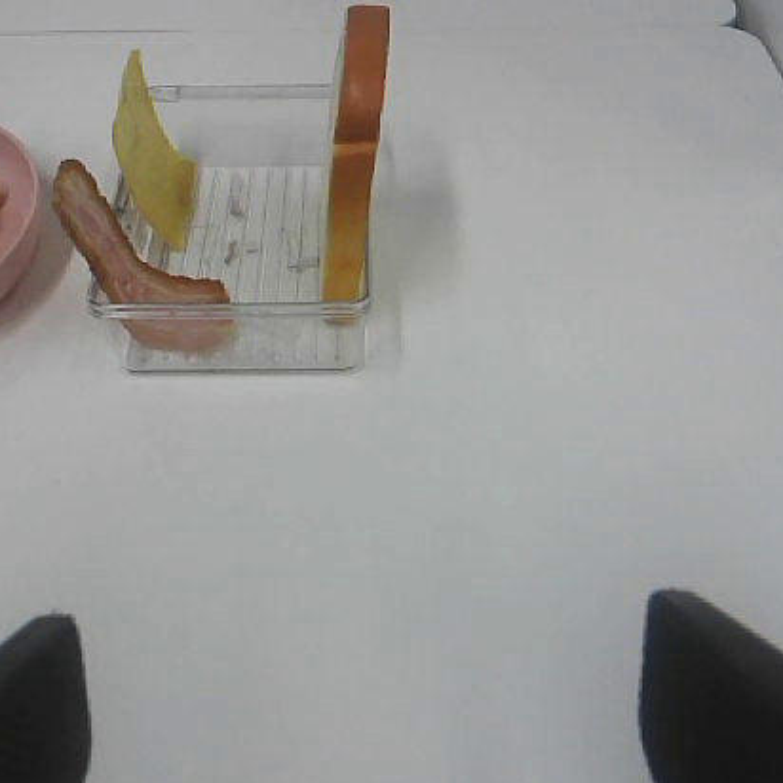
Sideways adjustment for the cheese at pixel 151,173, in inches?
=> 3.9 inches left
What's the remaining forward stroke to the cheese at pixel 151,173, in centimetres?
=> 43.3 centimetres
